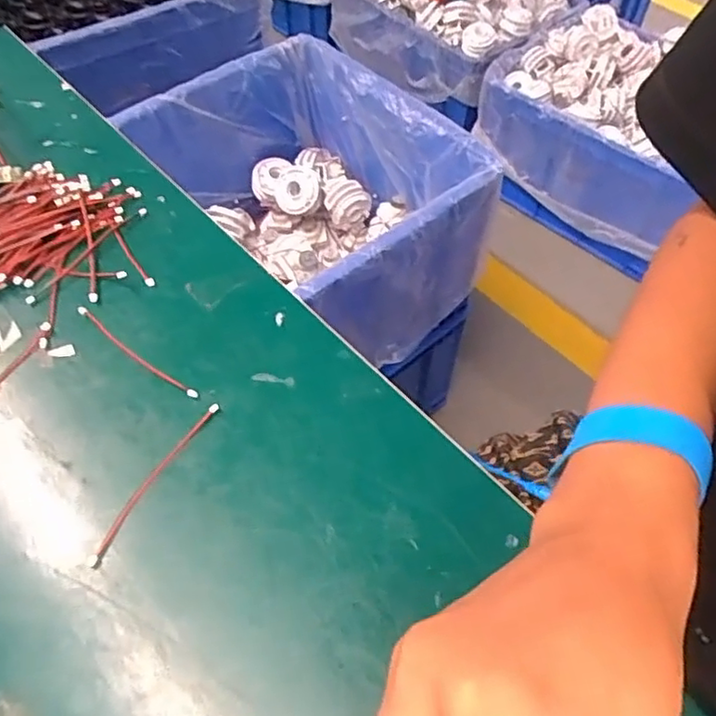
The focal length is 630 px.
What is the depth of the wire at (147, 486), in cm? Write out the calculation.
Edges: (214, 403), (89, 567)
True size ≈ 11.2 cm
Apparent size = √((214 − 89)² + (567 − 403)²) = 206 px
Distance = focal length × true size ÷ apparent size = 630 × 11.2 ÷ 206 = 34.3 cm
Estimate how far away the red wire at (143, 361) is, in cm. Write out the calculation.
Edges: (77, 309), (196, 399)
True size ≈ 9.2 cm
Apparent size = √((196 − 77)² + (399 − 309)²) = 149 px
Distance = focal length × true size ÷ apparent size = 630 × 9.2 ÷ 149 = 38.9 cm
